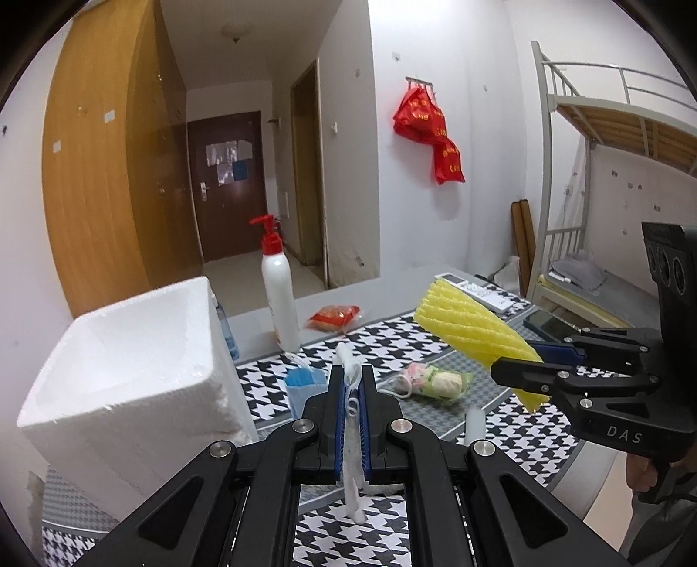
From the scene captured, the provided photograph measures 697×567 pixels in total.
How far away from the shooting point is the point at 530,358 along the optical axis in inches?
5.47

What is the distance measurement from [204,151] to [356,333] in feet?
12.05

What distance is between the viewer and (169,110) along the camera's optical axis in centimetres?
154.1

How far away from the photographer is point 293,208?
2839 mm

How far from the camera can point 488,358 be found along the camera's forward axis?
148 mm

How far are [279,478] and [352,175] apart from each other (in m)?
1.71

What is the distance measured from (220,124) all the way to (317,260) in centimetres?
236.9

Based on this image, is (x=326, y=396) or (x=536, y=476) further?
(x=536, y=476)

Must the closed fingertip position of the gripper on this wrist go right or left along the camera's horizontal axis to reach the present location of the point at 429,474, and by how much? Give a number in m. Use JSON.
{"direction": "right", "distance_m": 0.021}

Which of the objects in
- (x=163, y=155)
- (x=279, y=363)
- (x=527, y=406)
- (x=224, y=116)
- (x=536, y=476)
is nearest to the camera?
(x=527, y=406)

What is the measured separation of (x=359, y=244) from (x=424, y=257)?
0.43 metres

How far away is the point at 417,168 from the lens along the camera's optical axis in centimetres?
136.8

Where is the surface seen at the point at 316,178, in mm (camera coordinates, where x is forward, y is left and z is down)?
(2562, 359, -1302)

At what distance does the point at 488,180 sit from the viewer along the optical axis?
1.65 meters

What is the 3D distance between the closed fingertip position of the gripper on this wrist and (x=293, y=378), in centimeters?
10.6

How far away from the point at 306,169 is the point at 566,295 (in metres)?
2.51

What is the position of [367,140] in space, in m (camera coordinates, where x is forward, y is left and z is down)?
(1.280, -0.095, -0.898)

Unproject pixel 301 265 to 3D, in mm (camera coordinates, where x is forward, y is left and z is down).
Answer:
(2984, 559, -426)

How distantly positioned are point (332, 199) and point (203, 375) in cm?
193.9

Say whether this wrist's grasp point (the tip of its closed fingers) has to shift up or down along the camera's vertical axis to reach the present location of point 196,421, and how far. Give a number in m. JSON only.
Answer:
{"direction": "down", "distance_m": 0.030}

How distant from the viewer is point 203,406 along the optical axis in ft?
0.39

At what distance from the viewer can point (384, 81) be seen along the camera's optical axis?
1.06 metres

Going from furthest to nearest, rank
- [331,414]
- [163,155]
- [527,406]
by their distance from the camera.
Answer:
[163,155] → [527,406] → [331,414]

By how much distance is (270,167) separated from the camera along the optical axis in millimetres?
3270

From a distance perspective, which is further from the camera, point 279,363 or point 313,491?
point 279,363

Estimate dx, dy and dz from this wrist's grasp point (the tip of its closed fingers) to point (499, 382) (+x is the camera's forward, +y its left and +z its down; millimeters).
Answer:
(13, -93, 14)

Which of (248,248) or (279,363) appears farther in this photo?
(248,248)
